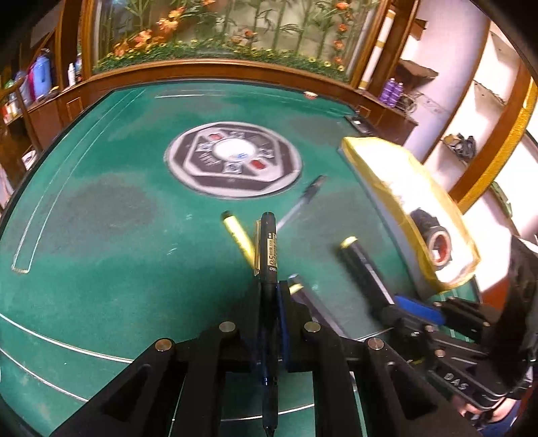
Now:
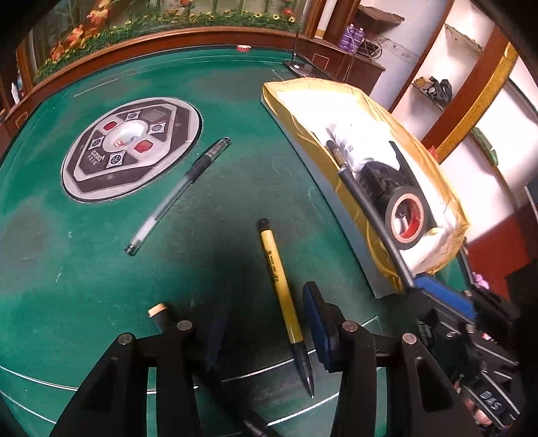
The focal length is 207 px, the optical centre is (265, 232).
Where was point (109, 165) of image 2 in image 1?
[226, 170]
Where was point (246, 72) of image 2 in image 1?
[320, 120]
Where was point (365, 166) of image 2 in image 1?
[414, 212]
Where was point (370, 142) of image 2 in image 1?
[418, 195]
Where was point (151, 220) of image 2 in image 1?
[279, 223]
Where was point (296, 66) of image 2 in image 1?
[356, 122]
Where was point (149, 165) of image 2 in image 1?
[267, 181]
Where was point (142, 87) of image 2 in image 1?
[234, 110]
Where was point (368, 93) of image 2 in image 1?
[401, 146]
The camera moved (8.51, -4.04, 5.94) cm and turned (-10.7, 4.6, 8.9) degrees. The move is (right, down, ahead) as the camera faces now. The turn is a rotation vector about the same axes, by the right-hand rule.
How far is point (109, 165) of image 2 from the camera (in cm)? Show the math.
Match in image 1: (226, 170)
Lens distortion: too large to triangulate
Depth by eye ≈ 16.8 cm
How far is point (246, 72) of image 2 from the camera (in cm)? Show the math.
Match in image 1: (320, 120)
Lens distortion: too large to triangulate
Depth by eye ≈ 31.6 cm
